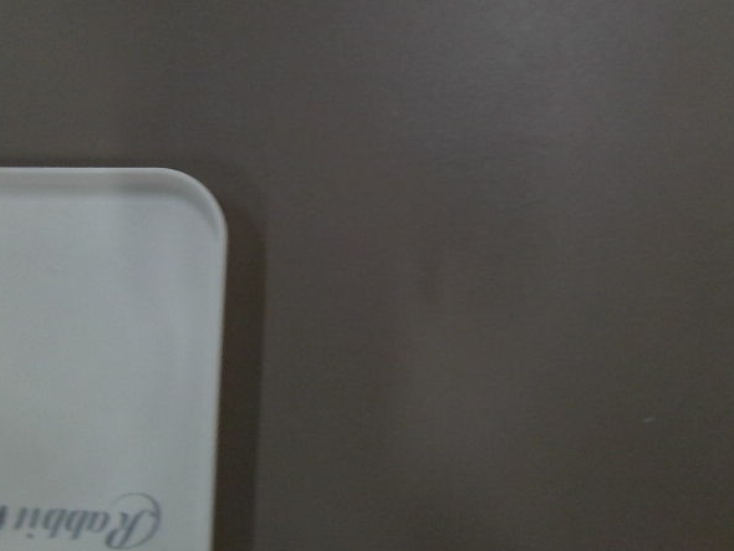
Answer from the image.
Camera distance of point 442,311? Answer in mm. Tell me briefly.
278 mm or so.
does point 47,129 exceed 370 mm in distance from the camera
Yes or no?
no
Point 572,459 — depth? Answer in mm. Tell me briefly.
Close to 273 mm.
